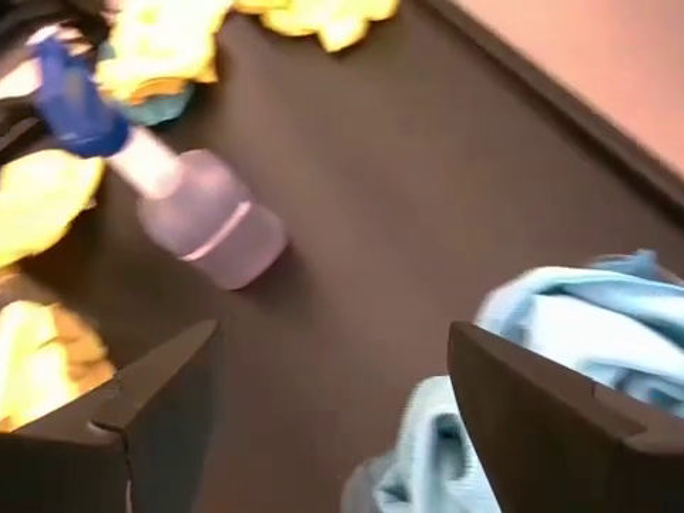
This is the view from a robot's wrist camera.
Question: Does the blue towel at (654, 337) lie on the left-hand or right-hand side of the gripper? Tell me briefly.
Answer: Going by the photo, right.

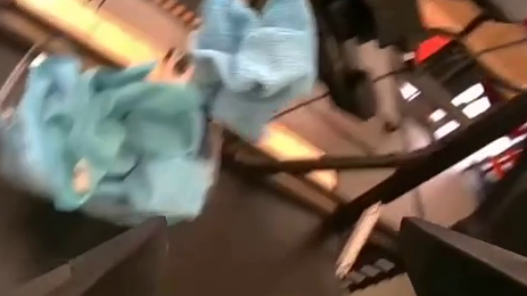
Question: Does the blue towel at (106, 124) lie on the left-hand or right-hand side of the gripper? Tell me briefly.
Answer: Going by the photo, left.

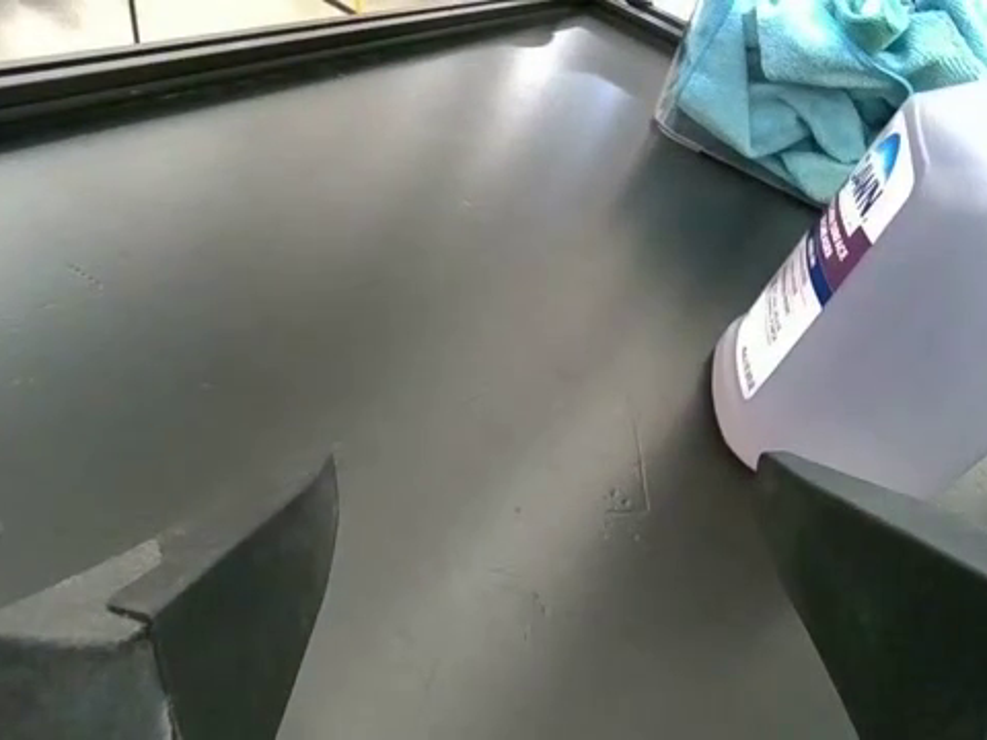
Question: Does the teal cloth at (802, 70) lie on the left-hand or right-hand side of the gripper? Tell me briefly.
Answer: Going by the photo, right.

